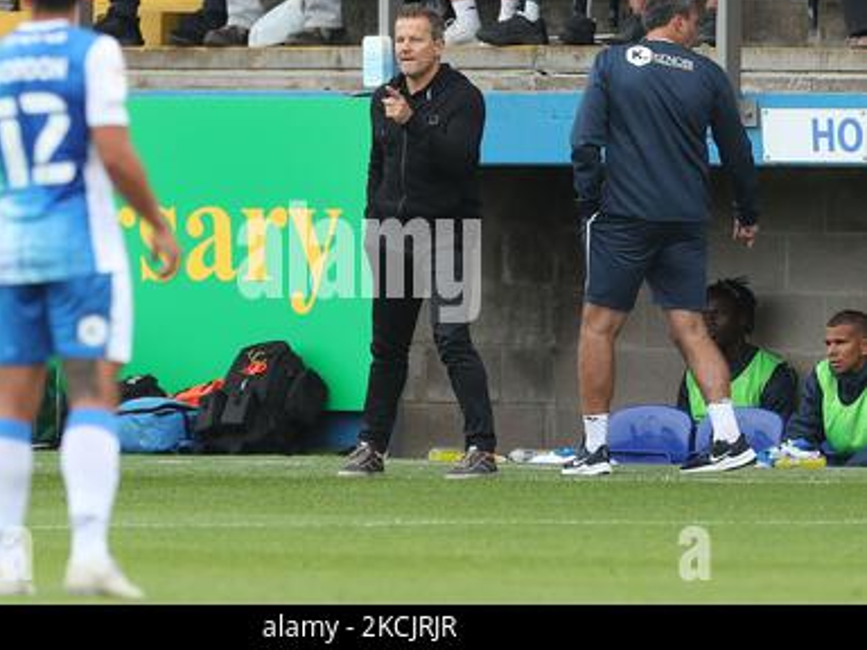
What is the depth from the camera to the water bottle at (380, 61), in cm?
1618.8
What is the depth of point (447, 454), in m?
16.297
